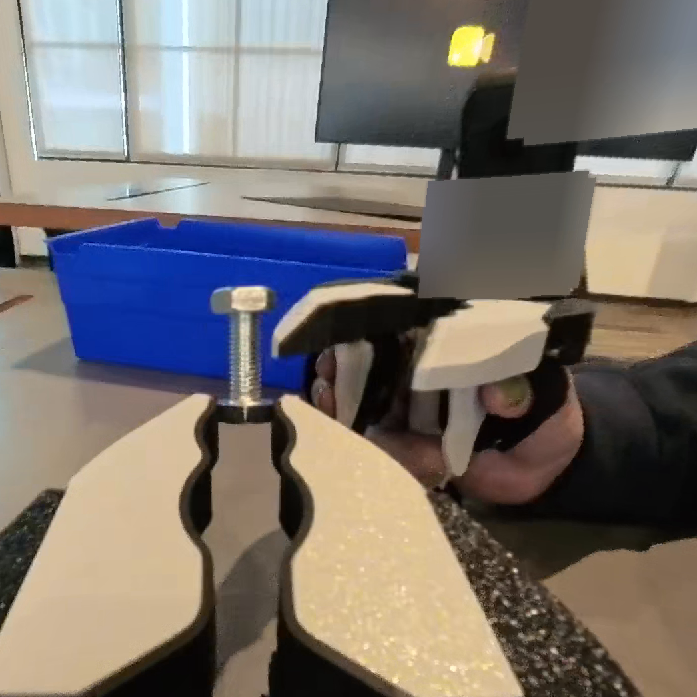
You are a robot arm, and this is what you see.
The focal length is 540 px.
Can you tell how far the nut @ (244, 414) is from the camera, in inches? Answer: 4.9 inches
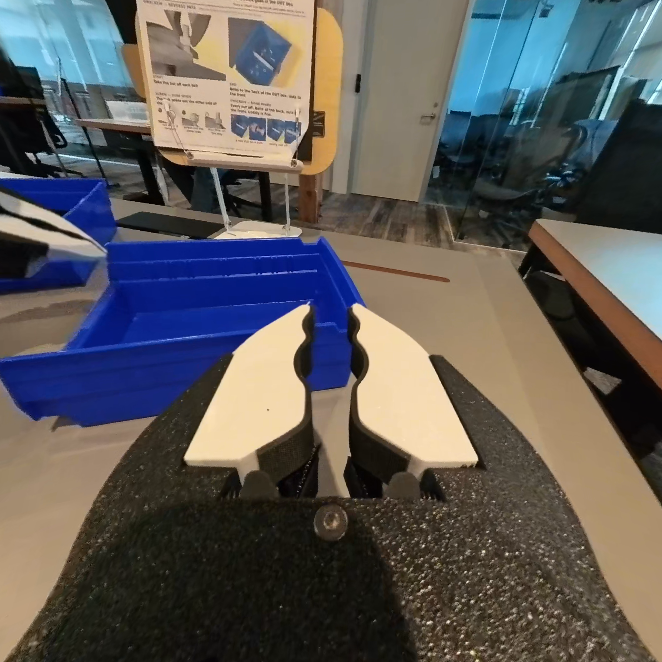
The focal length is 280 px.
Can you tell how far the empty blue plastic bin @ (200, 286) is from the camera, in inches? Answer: 15.9 inches
